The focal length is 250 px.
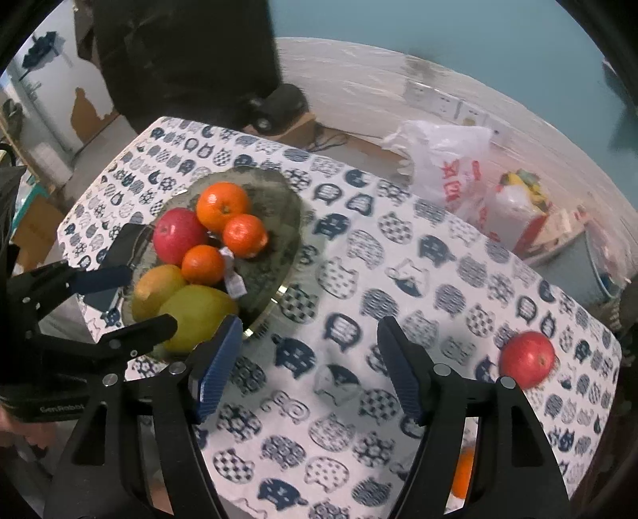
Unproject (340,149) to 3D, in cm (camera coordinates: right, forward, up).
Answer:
(12.5, 87.7, 41.9)

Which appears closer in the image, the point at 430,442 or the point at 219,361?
the point at 430,442

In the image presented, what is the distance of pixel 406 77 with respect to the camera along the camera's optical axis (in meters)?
0.532

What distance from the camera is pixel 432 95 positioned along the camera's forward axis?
1.740 ft

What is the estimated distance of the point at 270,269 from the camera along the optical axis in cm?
26.2

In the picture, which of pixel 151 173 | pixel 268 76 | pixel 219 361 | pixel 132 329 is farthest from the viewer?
pixel 268 76

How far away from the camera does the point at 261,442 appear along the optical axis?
0.180 metres

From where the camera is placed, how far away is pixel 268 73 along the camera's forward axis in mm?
723

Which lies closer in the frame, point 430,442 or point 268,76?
point 430,442

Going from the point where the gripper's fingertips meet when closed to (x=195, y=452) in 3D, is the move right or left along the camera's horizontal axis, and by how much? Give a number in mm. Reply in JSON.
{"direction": "left", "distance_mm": 30}

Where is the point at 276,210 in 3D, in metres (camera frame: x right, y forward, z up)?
(-0.040, 0.305, 0.061)

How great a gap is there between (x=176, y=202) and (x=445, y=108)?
0.722 metres

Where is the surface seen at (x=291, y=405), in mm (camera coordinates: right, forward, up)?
(-15, 200, -137)

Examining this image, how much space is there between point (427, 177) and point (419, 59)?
0.353 m

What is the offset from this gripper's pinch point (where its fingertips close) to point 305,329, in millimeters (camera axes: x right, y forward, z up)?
(-4, 95, -30)

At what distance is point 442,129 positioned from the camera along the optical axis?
1.724 ft

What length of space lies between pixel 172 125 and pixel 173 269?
1.369 ft

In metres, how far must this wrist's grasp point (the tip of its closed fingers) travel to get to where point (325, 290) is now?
0.111

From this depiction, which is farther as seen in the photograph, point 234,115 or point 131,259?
point 234,115

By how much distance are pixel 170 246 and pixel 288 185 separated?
0.149 m

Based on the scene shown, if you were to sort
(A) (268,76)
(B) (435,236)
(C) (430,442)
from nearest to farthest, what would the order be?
1. (C) (430,442)
2. (B) (435,236)
3. (A) (268,76)

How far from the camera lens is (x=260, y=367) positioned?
0.210 metres

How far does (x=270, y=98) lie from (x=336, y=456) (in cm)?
95.7

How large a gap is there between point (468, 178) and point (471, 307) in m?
0.483

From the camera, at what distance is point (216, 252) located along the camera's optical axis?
251 mm

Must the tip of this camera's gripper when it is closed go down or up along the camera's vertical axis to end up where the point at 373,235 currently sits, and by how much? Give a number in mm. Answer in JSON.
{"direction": "up", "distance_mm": 62}

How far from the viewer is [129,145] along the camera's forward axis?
17.36 inches
